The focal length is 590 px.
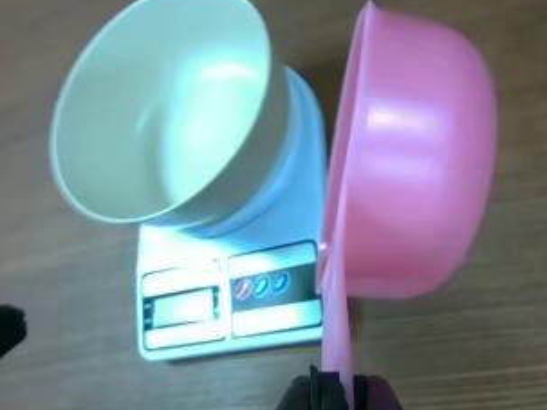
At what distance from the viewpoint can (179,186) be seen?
16.94 inches

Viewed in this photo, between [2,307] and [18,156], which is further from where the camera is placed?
[18,156]

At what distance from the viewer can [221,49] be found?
1.390ft

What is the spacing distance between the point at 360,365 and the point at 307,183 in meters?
0.122

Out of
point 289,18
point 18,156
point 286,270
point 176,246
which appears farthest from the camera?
point 18,156

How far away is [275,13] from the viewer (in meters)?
0.493

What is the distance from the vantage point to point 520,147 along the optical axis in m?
0.351

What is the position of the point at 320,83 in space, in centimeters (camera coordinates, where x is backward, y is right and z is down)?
(-44.5, 3.7, -9.2)

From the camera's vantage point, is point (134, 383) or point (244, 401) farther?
point (134, 383)

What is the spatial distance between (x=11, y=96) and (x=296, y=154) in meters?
0.387

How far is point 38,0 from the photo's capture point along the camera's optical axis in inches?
26.73

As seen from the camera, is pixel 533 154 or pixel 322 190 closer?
pixel 533 154

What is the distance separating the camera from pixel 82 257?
512 mm

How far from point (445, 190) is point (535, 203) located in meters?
0.262

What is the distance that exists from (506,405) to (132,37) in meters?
0.341

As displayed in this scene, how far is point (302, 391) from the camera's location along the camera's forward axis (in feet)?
0.275

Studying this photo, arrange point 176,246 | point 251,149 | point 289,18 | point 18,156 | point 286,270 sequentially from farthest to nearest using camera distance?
1. point 18,156
2. point 289,18
3. point 176,246
4. point 286,270
5. point 251,149

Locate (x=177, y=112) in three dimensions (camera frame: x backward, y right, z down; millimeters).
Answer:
(-451, -70, -70)

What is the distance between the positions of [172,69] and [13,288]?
0.250 meters

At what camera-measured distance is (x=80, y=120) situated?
422 millimetres

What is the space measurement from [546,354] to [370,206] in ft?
0.835

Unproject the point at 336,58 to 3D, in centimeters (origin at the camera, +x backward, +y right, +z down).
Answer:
(-44.5, 5.0, -11.2)

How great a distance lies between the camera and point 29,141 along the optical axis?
600 mm
